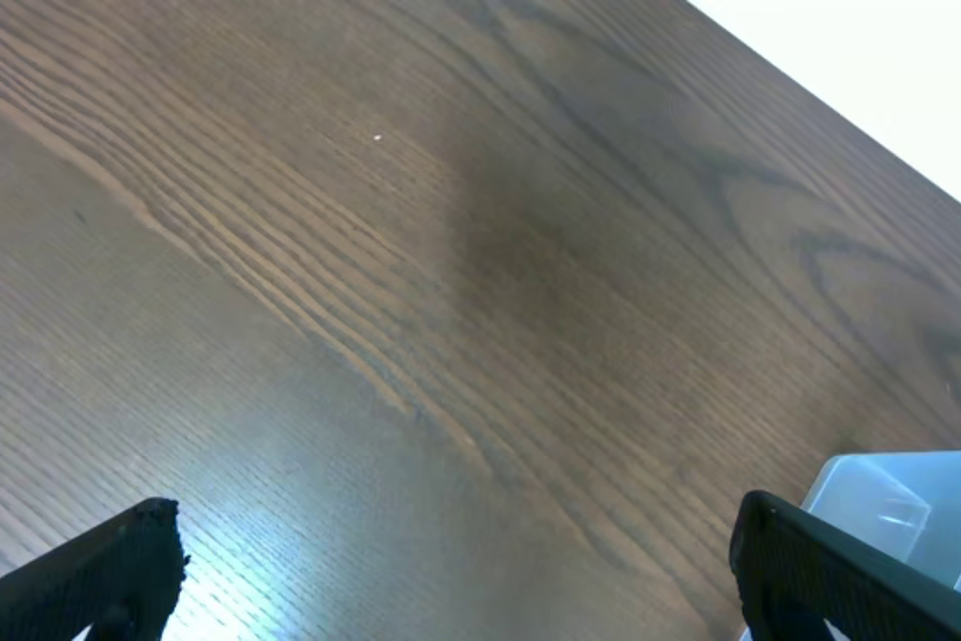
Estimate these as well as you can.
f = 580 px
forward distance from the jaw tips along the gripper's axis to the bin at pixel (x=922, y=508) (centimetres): 18.9
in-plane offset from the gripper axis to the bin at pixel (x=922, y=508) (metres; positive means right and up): [0.287, -0.179]
